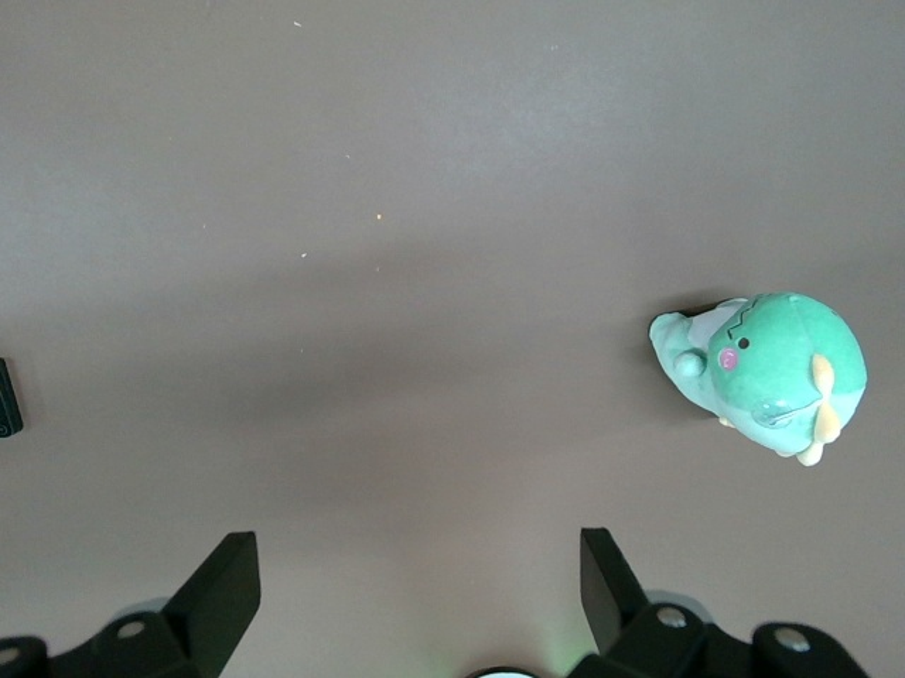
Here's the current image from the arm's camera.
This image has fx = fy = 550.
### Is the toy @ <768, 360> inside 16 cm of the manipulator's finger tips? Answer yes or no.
no

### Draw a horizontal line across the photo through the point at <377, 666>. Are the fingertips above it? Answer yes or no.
yes

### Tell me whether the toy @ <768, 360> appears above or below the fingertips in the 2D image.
above

